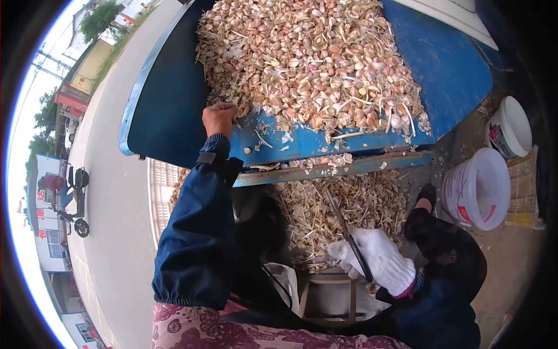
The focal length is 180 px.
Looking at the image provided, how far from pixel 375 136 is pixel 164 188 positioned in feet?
2.934

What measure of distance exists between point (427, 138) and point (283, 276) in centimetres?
74.4

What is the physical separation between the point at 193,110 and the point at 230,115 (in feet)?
0.673

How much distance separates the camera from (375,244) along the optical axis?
0.711ft

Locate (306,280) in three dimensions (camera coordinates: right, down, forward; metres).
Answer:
(0.114, 0.432, 0.664)

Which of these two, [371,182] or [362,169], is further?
[371,182]

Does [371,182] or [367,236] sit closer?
[367,236]

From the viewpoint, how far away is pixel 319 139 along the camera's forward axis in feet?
1.249

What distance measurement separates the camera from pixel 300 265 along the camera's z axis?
0.715 meters

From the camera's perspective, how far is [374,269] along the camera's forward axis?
0.193 metres

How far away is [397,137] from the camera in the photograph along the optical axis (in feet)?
1.056

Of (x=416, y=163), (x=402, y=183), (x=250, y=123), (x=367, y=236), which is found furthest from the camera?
(x=402, y=183)

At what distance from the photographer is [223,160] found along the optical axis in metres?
0.350

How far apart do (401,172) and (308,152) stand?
52.6 cm

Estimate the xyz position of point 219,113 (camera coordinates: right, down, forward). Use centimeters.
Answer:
(-12.7, -13.9, 35.0)

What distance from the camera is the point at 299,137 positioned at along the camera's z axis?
399 millimetres

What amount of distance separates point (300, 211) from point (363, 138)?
16.36 inches

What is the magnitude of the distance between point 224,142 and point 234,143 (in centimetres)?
12.0

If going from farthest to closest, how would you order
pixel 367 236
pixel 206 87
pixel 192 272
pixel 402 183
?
pixel 402 183
pixel 206 87
pixel 367 236
pixel 192 272

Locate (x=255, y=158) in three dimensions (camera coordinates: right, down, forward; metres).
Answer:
(-0.059, -0.048, 0.430)

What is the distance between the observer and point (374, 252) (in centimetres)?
20.6

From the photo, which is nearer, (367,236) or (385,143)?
(367,236)

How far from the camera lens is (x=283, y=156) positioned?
0.403m
